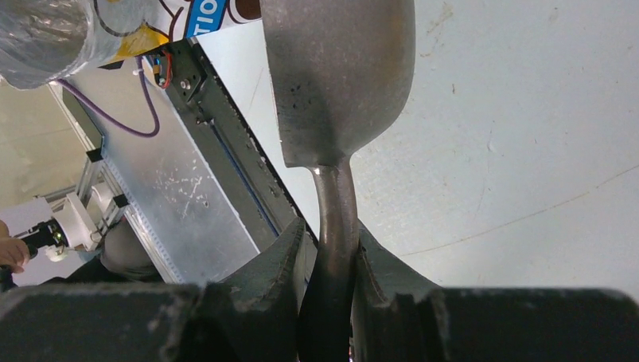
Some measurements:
Measured from the camera, the farther of the grey metal scoop @ (338, 70) and the spot at (555, 137) is the spot at (555, 137).
The straight-line distance between the grey metal scoop @ (338, 70) and the spot at (585, 225) is 0.26 metres.
Between the spot at (395, 284) and the spot at (44, 192), the greater distance from the camera belongs to the spot at (44, 192).
Of the pair the spot at (235, 39) and the spot at (188, 108), the one farther out is the spot at (188, 108).
